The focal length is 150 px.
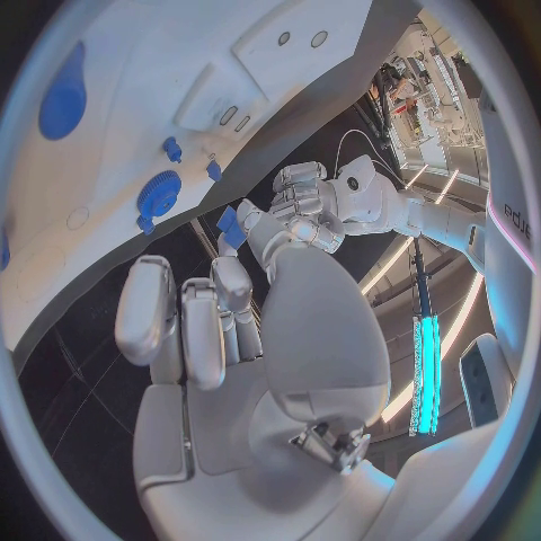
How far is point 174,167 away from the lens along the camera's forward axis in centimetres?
14.7

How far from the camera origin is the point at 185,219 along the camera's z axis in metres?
0.333

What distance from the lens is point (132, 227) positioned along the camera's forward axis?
16.1 centimetres

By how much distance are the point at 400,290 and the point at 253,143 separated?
3726mm

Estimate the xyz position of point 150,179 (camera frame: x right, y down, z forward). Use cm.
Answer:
(-12.8, -8.1, 12.8)

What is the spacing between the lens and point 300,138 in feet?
1.475

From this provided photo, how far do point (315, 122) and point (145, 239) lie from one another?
0.522 metres

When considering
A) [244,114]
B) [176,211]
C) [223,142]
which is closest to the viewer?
[244,114]

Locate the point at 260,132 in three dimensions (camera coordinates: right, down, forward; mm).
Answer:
(-9, -205, 237)

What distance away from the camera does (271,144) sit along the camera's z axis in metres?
0.333

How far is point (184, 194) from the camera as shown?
0.227 metres

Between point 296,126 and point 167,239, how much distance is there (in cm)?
76.4

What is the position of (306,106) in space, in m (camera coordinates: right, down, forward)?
(0.085, -0.275, 0.239)

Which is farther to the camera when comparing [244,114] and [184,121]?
[244,114]

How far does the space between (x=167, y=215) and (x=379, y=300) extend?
3866 millimetres

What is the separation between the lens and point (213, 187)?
0.312m

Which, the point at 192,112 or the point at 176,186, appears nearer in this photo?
the point at 192,112

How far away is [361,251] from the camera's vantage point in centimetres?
125.9

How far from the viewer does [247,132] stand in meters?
0.206

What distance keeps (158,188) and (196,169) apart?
0.254 ft

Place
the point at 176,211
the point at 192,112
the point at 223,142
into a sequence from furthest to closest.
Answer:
the point at 176,211 > the point at 223,142 > the point at 192,112

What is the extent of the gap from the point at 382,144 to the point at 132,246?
0.878m

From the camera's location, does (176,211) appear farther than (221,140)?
Yes
